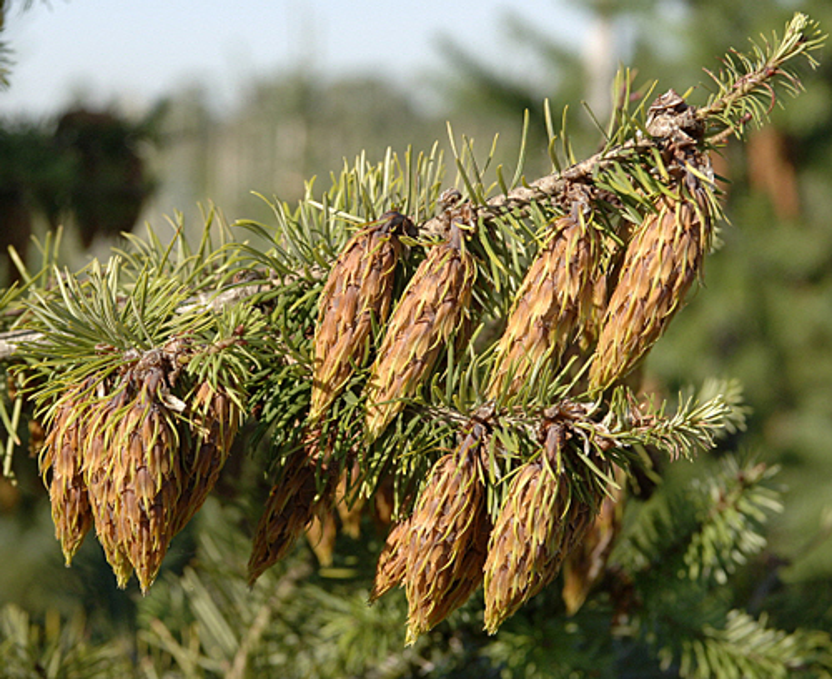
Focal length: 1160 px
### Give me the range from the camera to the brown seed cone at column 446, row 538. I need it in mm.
344 mm

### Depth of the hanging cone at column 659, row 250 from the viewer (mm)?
341 mm

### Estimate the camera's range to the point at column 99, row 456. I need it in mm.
341 mm

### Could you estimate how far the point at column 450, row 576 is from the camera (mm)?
350 mm

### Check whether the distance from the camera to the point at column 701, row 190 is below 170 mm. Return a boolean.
false

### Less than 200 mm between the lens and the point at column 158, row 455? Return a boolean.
false

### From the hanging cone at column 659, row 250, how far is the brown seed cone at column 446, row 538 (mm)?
106 mm

